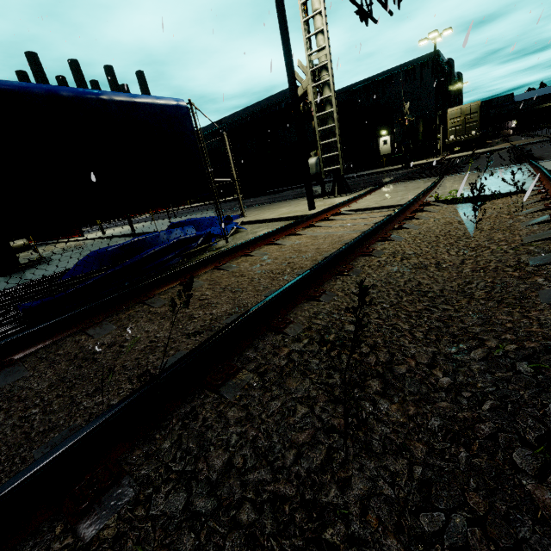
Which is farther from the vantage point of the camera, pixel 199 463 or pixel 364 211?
pixel 364 211

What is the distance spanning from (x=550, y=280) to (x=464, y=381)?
138 cm

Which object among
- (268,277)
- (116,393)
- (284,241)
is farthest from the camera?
(284,241)

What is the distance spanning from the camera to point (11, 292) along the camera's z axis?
5883 mm

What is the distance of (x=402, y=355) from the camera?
5.69ft

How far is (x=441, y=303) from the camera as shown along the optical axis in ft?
7.38

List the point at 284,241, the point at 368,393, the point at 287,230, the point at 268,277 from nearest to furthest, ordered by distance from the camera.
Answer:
the point at 368,393 → the point at 268,277 → the point at 284,241 → the point at 287,230

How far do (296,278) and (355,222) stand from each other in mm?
3911

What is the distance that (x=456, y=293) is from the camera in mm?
2389

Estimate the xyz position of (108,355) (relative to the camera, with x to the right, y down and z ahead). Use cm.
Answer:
(-143, 68, 236)

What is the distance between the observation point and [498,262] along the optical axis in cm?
270

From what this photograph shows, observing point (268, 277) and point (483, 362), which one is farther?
point (268, 277)

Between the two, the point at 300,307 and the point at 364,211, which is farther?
the point at 364,211

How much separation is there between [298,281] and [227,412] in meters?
1.32

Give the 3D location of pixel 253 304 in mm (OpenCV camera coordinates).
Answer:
(-218, 286, 2732)

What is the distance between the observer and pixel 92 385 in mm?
1975

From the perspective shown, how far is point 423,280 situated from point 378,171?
26365mm

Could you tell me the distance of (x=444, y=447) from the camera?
3.91 feet

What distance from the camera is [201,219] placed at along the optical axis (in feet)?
31.9

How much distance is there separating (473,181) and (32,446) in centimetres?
985

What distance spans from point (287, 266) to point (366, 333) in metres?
1.93

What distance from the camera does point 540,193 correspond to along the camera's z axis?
4.75 meters

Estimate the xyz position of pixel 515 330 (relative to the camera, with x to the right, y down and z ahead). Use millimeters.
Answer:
(1490, 340, 1712)
